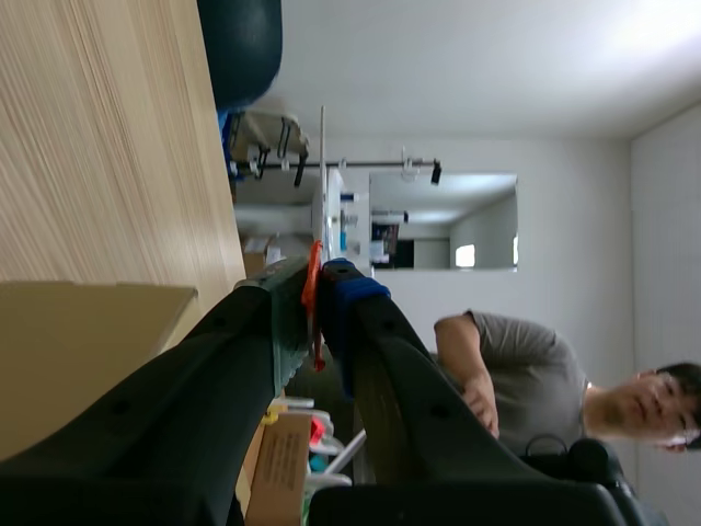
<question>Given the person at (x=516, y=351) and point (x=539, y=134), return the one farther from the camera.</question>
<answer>point (x=539, y=134)</answer>
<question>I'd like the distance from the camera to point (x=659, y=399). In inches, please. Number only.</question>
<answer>33.7</answer>
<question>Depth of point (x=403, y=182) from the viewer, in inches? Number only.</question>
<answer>105.3</answer>
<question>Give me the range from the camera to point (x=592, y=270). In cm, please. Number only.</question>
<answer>250.8</answer>
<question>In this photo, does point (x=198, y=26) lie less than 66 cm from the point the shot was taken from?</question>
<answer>yes</answer>
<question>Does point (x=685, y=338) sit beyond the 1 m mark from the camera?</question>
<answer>yes</answer>
